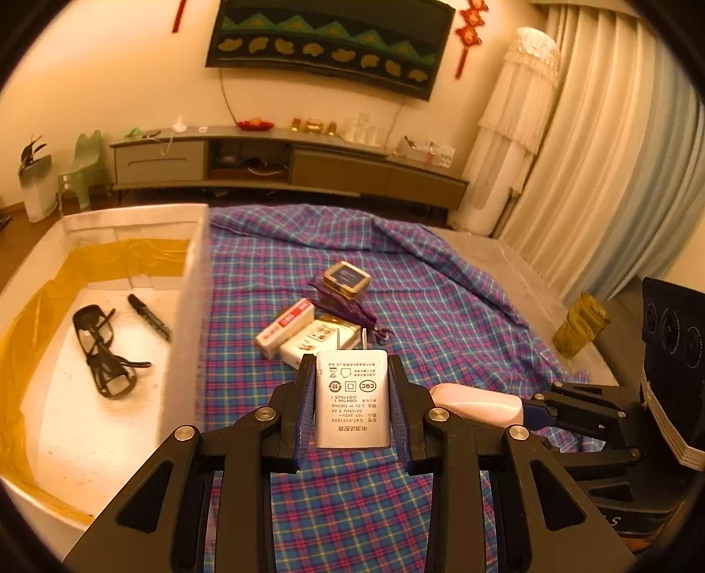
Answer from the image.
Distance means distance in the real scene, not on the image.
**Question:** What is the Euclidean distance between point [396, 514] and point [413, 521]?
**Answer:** About 0.018 meters, straight-line.

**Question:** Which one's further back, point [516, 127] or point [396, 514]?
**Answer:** Point [516, 127] is deeper.

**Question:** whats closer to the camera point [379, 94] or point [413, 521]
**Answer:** Point [413, 521], I think.

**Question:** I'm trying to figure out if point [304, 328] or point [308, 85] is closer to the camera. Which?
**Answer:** Point [304, 328] is the nearer one.

